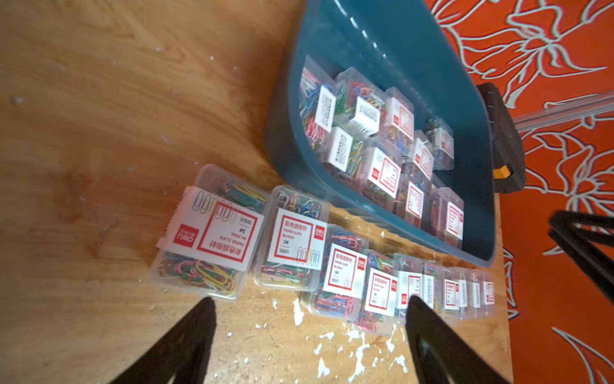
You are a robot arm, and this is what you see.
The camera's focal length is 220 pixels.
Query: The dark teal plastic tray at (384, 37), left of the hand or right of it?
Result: Right.
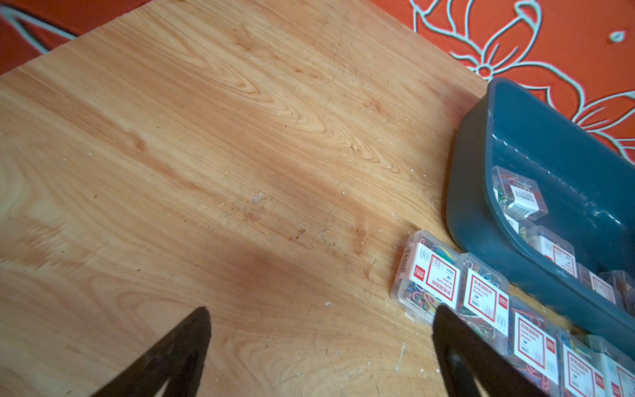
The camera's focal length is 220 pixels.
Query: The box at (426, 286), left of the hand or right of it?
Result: Right.
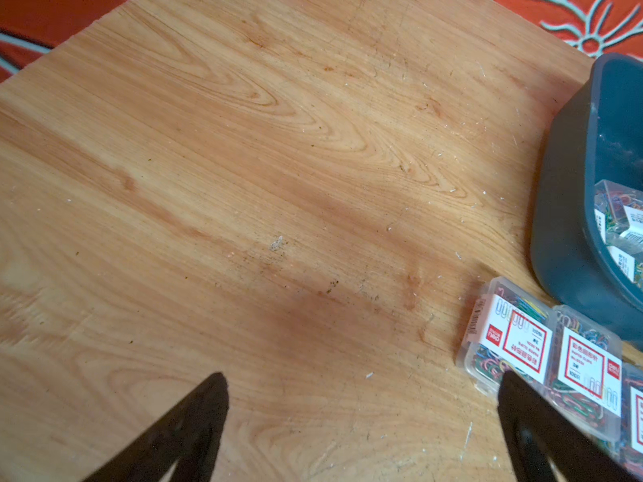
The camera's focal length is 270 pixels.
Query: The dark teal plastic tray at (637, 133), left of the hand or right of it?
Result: Right.
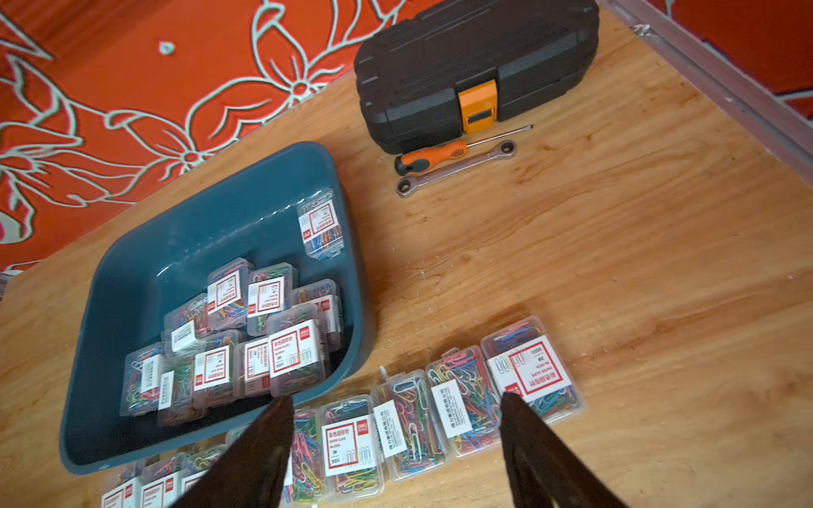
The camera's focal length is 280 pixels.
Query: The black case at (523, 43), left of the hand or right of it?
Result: Right.
